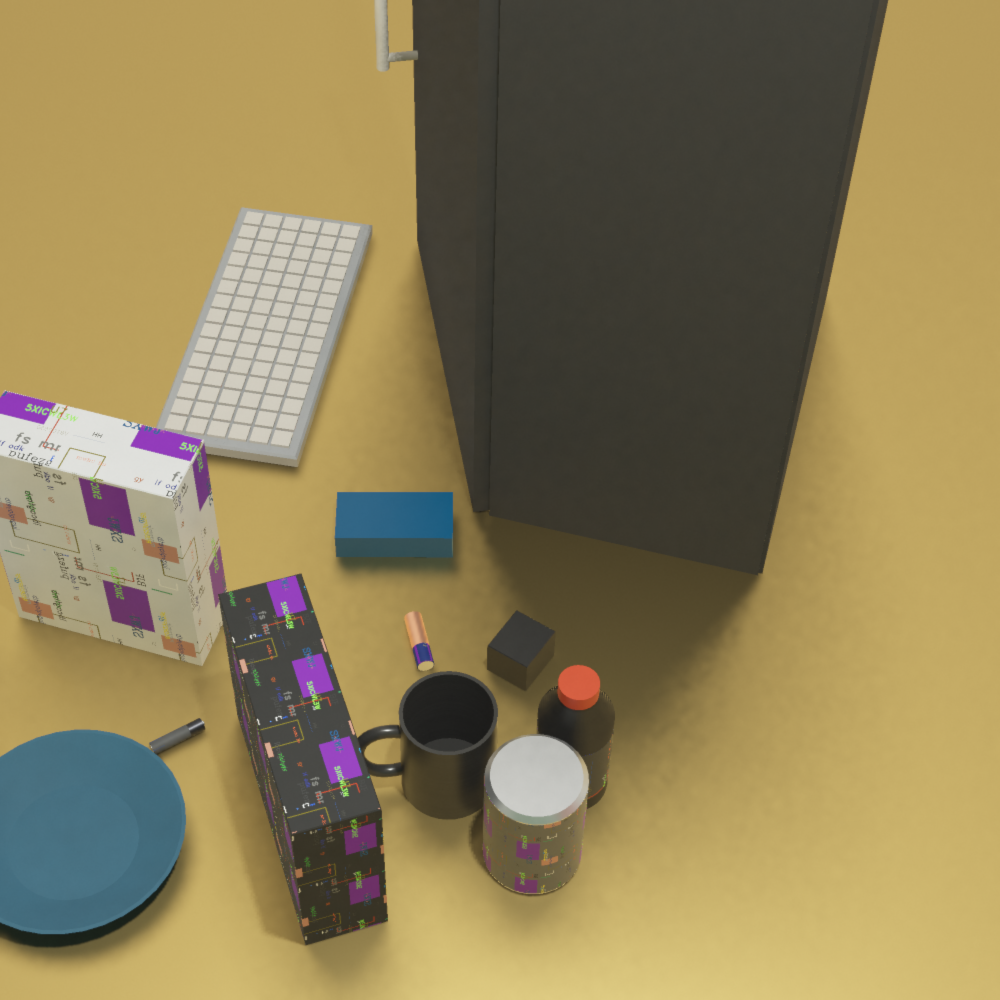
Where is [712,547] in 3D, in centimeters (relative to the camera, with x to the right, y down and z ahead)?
(17.6, 3.9, 160.9)

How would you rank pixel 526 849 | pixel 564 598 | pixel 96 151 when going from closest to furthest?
1. pixel 526 849
2. pixel 564 598
3. pixel 96 151

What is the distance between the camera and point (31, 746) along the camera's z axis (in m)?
1.477

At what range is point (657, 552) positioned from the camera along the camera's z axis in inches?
64.32

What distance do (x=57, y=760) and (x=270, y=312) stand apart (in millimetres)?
497

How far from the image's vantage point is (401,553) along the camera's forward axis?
5.324 ft

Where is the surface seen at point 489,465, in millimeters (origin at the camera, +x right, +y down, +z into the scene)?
(-9, -29, 1611)

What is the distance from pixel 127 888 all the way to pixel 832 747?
54.9 cm

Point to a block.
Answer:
[394, 524]

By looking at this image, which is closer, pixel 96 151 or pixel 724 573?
pixel 724 573

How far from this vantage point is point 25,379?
174.6 centimetres

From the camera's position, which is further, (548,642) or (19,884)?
(548,642)

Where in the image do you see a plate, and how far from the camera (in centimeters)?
(84, 830), 145.4 centimeters

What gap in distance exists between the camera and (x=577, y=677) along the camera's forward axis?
54.81 inches

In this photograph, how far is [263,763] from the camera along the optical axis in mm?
1367

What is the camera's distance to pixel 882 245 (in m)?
1.877

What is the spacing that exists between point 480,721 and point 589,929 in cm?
17.6

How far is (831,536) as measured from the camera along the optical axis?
164.9 centimetres

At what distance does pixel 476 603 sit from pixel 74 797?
0.357m
